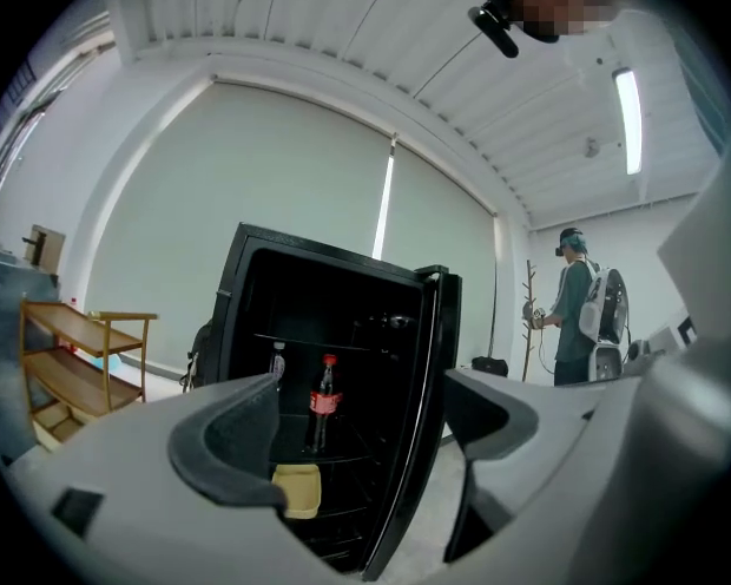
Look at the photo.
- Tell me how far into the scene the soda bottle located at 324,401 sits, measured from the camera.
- roughly 348 millimetres
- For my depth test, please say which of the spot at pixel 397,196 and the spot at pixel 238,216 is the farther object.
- the spot at pixel 397,196
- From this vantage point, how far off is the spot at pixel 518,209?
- roughly 2087 millimetres
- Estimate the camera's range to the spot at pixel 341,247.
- roughly 1061 millimetres
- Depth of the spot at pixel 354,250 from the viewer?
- roughly 1101 millimetres
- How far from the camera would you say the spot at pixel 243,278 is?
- roughly 226 millimetres
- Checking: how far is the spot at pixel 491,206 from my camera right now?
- roughly 1981 millimetres
